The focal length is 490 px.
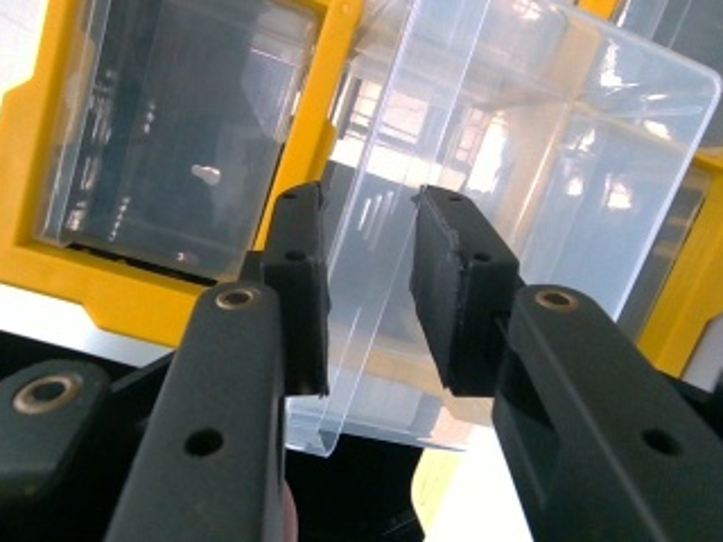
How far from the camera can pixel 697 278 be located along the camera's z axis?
0.225 m

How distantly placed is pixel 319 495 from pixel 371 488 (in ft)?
0.461

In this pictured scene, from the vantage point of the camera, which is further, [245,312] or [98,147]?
[98,147]

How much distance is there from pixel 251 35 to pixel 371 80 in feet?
0.161

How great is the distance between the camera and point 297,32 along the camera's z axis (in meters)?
0.188

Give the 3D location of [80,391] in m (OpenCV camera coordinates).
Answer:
(-0.036, 0.016, 0.061)

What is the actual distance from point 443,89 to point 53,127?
13.8 centimetres

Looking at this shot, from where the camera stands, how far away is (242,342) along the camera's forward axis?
0.069m

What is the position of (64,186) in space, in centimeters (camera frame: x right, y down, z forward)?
(-11.1, -3.2, 17.8)

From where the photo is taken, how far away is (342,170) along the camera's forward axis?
0.196 metres

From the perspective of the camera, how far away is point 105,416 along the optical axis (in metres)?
0.061

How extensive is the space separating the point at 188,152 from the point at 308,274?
0.129m

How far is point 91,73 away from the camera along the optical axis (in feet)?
0.568

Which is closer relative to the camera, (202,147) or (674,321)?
(202,147)

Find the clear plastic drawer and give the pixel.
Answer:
(527, 147)

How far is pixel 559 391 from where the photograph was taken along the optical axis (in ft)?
0.213

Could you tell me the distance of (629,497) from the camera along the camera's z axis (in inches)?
1.92

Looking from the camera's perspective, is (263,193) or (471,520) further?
(471,520)
